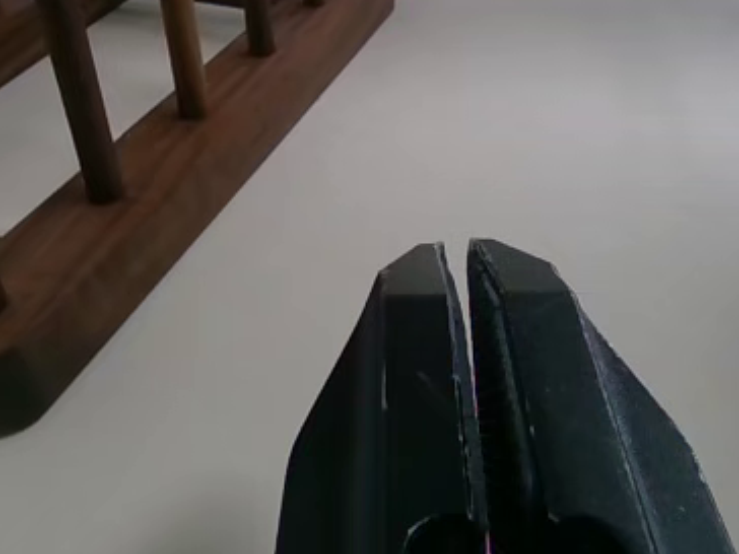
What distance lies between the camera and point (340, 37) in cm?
25.4

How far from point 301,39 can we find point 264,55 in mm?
15

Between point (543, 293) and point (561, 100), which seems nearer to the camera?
point (543, 293)

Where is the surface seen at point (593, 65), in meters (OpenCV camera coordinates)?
(0.074, -0.070, 0.259)

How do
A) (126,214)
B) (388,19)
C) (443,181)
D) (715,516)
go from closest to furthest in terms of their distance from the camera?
(715,516) → (126,214) → (443,181) → (388,19)

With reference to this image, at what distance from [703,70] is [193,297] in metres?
0.180

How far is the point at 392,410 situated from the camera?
0.231ft

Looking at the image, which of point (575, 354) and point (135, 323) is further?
point (135, 323)

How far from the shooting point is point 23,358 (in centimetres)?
14.8

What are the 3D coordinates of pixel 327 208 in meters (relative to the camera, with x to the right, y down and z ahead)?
(-0.011, -0.018, 0.205)

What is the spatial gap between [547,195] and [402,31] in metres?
0.104

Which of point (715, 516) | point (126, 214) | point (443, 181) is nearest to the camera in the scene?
point (715, 516)

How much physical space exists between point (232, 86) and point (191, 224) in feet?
0.148

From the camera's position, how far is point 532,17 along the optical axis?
0.286 meters

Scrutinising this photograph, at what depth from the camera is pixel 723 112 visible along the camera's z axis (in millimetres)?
236

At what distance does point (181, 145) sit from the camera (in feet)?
0.633

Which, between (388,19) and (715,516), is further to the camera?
(388,19)

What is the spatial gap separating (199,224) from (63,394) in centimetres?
5.3

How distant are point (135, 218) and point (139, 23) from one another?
0.142m

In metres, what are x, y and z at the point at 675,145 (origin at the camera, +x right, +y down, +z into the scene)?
(0.086, -0.037, 0.223)

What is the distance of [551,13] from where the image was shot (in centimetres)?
28.9

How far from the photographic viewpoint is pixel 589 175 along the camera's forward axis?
21.3 cm

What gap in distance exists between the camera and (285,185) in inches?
8.37
